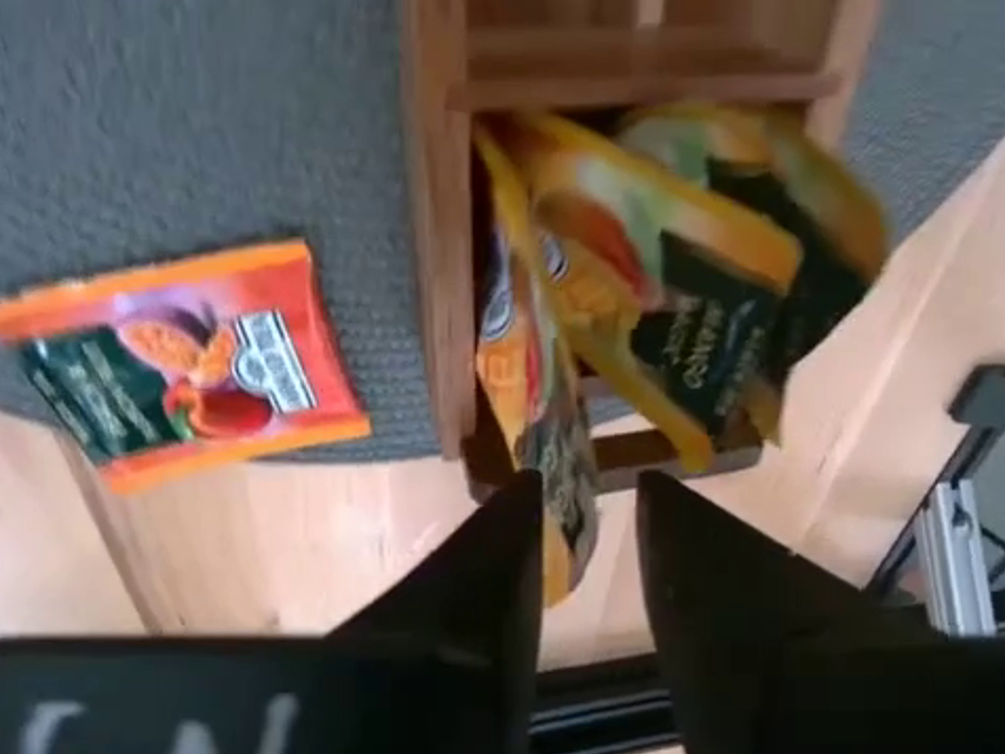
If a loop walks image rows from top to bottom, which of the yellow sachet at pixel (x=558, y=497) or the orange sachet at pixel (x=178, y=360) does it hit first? The orange sachet
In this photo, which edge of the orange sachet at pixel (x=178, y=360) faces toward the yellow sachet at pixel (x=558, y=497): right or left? Right
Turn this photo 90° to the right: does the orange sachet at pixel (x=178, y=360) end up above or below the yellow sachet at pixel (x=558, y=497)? Above
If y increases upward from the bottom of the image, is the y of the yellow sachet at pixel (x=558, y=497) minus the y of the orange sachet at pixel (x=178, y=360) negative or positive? Negative
